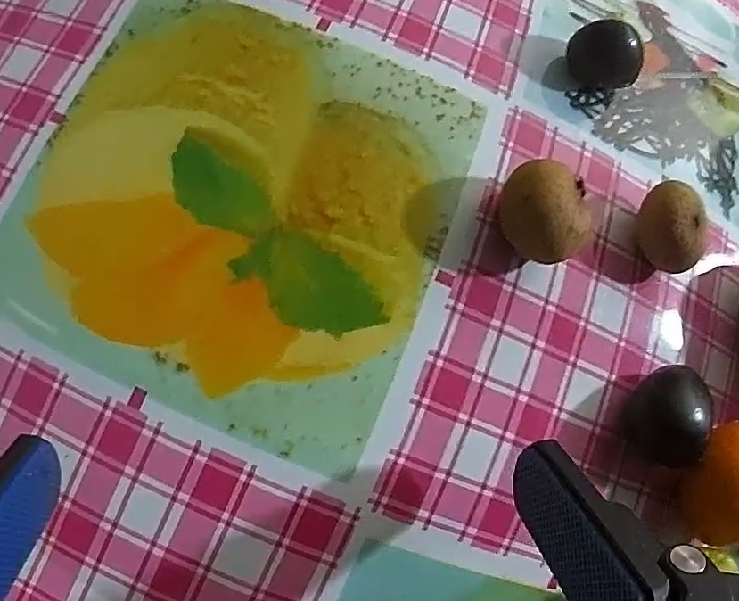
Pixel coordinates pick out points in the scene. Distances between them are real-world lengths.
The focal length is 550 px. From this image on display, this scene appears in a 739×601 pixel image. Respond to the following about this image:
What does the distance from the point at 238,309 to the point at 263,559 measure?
0.062 metres

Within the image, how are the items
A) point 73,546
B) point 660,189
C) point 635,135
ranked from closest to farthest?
1. point 73,546
2. point 660,189
3. point 635,135

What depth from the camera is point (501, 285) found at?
0.483 ft

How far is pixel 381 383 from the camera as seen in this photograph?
13.6 cm

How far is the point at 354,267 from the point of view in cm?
14.0

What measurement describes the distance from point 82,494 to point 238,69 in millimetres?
124

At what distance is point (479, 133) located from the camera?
155 millimetres

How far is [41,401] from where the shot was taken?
0.118 metres

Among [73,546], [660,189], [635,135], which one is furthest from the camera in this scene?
[635,135]

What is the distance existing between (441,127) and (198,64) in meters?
0.073

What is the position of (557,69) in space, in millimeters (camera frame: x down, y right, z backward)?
(-76, 66, -166)

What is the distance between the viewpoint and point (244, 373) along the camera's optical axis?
0.130 metres

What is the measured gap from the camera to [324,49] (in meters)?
0.150

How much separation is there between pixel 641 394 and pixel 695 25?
0.167 metres

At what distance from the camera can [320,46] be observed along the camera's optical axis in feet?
0.492

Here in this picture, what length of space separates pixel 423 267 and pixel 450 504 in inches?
2.44

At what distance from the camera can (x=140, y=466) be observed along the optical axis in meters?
0.120

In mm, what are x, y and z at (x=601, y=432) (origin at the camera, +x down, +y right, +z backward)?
(38, 68, -145)

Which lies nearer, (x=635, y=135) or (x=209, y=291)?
(x=209, y=291)

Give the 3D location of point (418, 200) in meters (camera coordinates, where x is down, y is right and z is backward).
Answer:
(-0.027, 0.014, -0.147)

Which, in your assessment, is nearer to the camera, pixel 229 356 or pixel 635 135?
pixel 229 356

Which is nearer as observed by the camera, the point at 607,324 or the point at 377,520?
the point at 377,520

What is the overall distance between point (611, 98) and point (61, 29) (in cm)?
18.5
